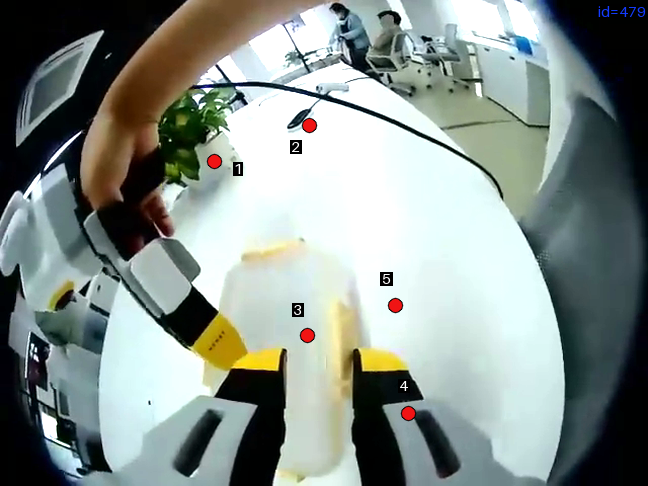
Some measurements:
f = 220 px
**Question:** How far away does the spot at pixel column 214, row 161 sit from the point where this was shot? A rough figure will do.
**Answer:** 474 mm

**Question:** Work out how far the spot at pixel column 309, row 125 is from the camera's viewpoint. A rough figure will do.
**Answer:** 498 mm

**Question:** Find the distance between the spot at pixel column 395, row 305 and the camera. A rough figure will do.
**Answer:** 185 mm

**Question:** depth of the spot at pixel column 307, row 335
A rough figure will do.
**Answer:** 204 mm

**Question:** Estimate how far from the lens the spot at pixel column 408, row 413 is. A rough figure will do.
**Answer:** 52 mm

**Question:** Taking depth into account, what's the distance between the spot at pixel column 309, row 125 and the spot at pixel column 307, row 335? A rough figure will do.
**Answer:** 511 mm

